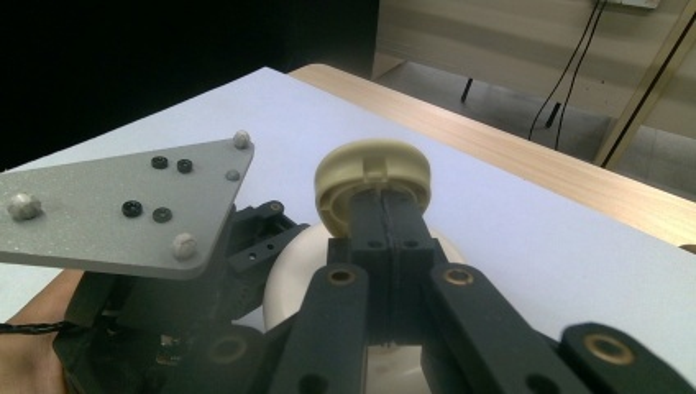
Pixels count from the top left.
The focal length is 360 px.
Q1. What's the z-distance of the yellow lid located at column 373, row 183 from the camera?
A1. I'd estimate 4.0 in.

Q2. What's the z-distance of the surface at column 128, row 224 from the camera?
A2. I'd estimate 3.3 in.

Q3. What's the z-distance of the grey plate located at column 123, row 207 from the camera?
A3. I'd estimate 3.4 in.

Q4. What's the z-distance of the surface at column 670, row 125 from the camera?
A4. I'd estimate 44.2 in.

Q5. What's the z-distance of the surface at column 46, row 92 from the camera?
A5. I'd estimate 24.6 in.

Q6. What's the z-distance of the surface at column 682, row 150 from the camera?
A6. I'd estimate 56.9 in.

